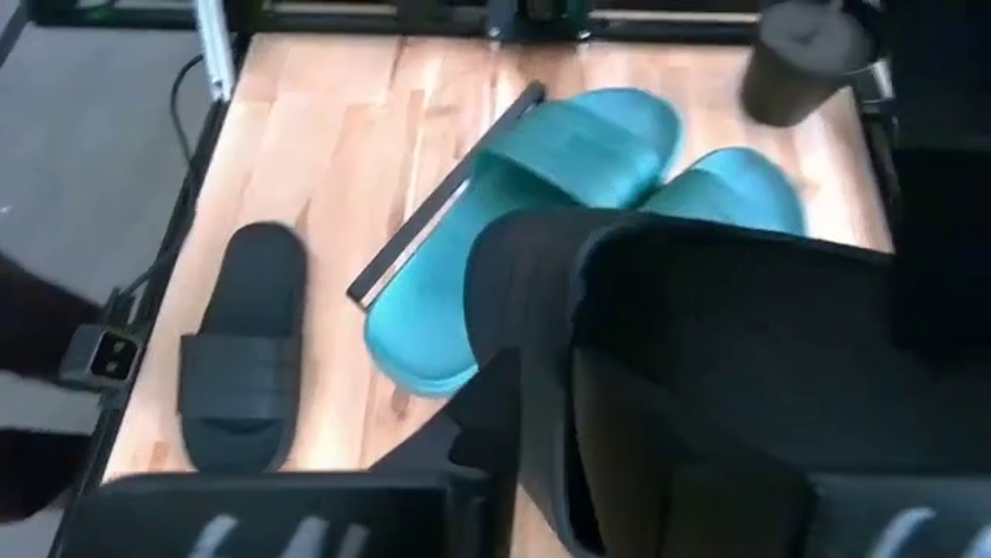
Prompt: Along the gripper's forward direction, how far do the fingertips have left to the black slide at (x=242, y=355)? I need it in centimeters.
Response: 26.7 cm

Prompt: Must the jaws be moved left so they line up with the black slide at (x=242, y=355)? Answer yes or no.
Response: yes

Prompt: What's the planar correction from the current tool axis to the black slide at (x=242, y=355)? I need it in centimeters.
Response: left 22.9 cm, down 14.6 cm

